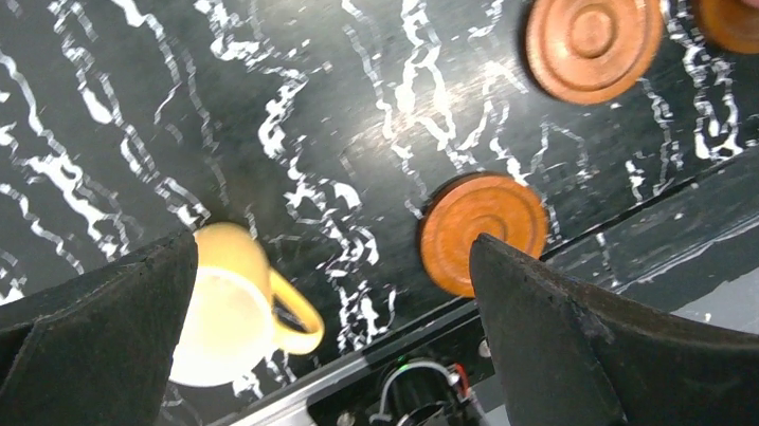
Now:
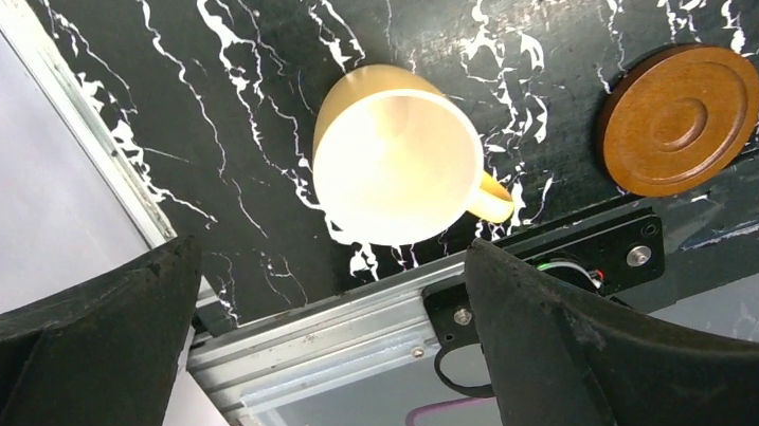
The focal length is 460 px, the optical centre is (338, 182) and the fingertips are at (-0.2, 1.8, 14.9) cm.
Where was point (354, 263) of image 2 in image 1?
[236, 385]
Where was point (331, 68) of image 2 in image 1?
[183, 228]
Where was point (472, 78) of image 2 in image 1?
[301, 223]
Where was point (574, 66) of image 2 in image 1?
[385, 201]
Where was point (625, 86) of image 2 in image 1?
[429, 212]
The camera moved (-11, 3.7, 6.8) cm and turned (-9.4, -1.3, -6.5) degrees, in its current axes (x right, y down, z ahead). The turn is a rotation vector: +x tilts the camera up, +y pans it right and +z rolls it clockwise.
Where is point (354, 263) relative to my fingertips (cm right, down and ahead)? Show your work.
Match in image 1: (236, 385)
Lens distortion: small
Without the rotation = (236, 385) rotated by (9.4, 1.3, 6.5) degrees = (235, 288)
Disparity in x = 235 − 354 = -119 px
Pixels from centre = 235 − 338 = -103 px
Depth = (focal length × move right − pixels from centre × move ahead) / disparity = (460 × (-11) − (-103) × 6.8) / (-119) = (-5060 − (-700.4)) / (-119) = -4359.6 / (-119) = 36.6 cm
Right of the camera = (x − centre x) × depth / focal length = (354 − 338) × 36.6 / 460 = 1.3 cm
Down from the camera = (y − centre y) × depth / focal length = (263 − 182) × 36.6 / 460 = 6.4 cm
From the fingertips = (right, down, depth) − fingertips = (1.3, 6.4, 36.6) − (-0.2, 1.8, 14.9) = (1.5, 4.6, 21.7) cm
Between the fingers? no
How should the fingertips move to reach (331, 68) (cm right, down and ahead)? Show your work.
Match in image 1: (183, 228)
Lens distortion: small
Without the rotation = (183, 228) rotated by (9.4, 1.3, 6.5) degrees = (195, 135)
Disparity in x = 195 − 331 = -136 px
Pixels from centre = 195 − 338 = -143 px
Depth = (focal length × move right − pixels from centre × move ahead) / disparity = (460 × (-11) − (-143) × 6.8) / (-136) = (-5060 − (-972.4)) / (-136) = -4087.6 / (-136) = 30.1 cm
Right of the camera = (x − centre x) × depth / focal length = (331 − 338) × 30.1 / 460 = -0.5 cm
Down from the camera = (y − centre y) × depth / focal length = (68 − 182) × 30.1 / 460 = -7.5 cm
From the fingertips = (right, down, depth) − fingertips = (-0.5, -7.5, 30.1) − (-0.2, 1.8, 14.9) = (-0.3, -9.3, 15.2) cm
Between the fingers? no
